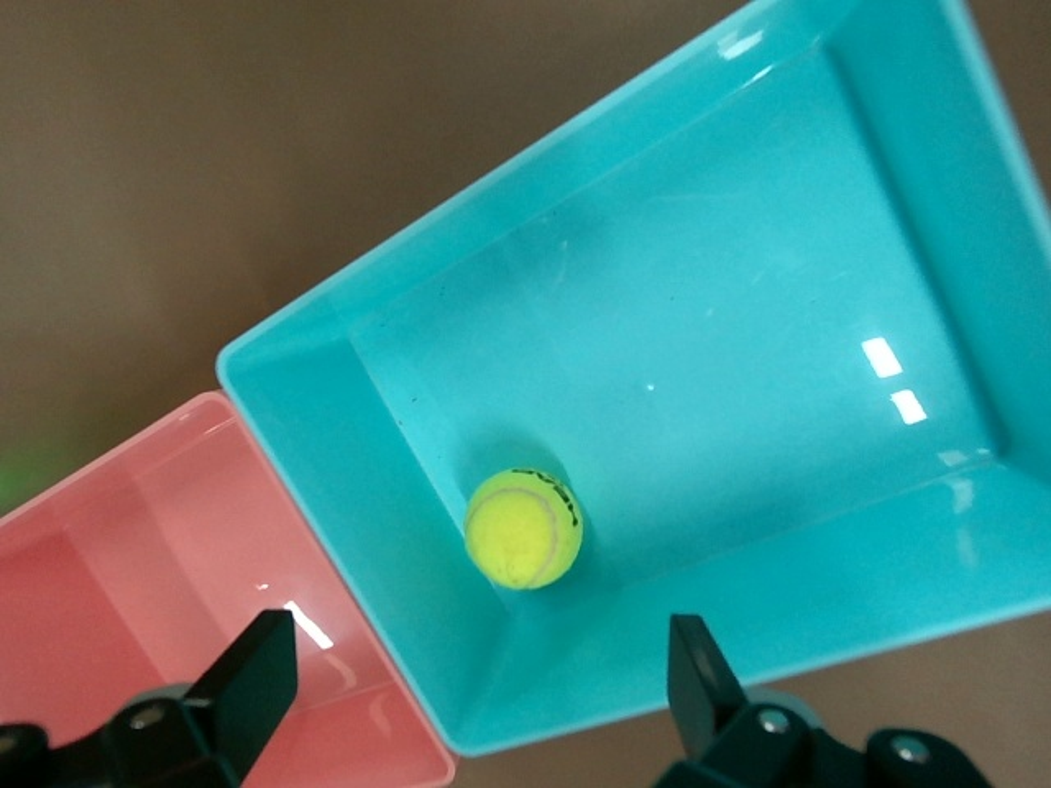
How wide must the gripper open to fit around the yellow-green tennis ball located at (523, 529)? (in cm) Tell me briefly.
Approximately 6.3 cm.
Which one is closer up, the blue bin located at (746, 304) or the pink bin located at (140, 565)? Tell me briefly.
The blue bin.
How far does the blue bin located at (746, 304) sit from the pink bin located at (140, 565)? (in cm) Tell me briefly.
Approximately 47.8 cm.
